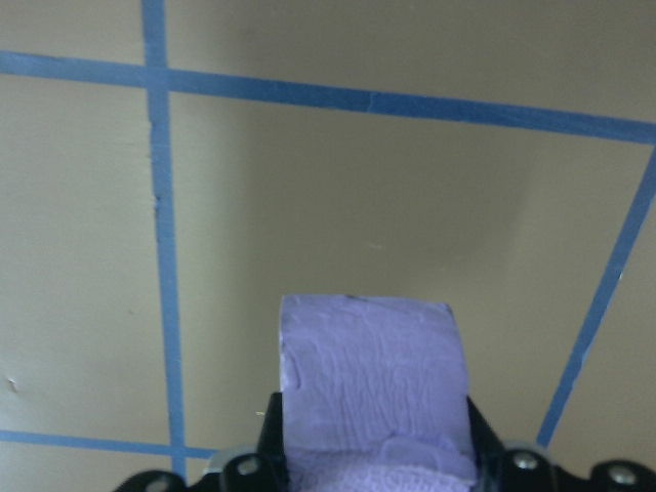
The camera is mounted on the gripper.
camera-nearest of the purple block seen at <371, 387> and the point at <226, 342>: The purple block seen at <371, 387>.
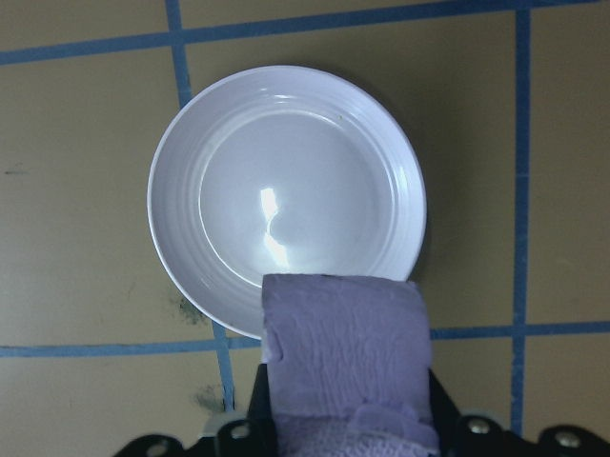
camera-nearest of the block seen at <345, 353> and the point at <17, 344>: The block seen at <345, 353>.
